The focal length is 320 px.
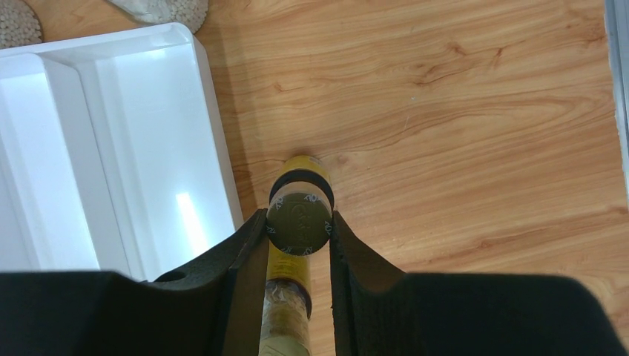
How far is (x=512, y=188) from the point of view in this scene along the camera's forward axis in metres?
0.297

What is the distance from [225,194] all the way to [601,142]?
34.5cm

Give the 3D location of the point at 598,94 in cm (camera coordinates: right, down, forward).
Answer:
(26.5, -7.5, 29.2)

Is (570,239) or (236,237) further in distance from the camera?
(570,239)

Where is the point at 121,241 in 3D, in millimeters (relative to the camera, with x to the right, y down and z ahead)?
(-165, 57, 274)

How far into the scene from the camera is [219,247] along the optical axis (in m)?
0.098

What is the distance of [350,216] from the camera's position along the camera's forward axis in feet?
0.951

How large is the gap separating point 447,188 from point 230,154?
19.9 centimetres

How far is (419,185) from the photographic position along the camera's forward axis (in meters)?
0.291

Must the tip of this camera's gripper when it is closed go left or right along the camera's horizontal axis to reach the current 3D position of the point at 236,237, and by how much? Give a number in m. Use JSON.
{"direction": "left", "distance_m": 0.019}

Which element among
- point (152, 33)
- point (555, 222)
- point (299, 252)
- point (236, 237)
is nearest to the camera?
point (236, 237)

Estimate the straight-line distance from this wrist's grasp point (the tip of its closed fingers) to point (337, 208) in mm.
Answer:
142

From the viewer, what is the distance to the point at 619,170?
30.2 cm

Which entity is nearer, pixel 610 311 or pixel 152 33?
pixel 152 33

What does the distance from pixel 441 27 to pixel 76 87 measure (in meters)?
0.307

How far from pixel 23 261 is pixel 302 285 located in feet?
0.833

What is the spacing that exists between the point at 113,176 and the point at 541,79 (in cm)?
38.8

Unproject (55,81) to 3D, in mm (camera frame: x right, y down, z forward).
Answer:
(-186, -68, 229)

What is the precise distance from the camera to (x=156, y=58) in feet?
0.859

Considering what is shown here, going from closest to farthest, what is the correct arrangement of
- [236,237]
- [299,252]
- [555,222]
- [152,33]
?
1. [236,237]
2. [299,252]
3. [152,33]
4. [555,222]

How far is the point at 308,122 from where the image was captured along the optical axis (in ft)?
0.912

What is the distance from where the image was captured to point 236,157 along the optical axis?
0.277 meters

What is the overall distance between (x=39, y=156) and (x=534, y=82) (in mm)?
434

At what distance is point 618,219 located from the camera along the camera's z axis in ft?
1.007

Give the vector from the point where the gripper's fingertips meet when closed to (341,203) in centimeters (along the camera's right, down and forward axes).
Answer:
(3.3, 0.5, 13.9)

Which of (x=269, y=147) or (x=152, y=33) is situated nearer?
(x=152, y=33)

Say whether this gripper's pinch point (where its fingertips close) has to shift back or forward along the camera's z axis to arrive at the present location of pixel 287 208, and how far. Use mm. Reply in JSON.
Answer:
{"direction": "back", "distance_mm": 24}
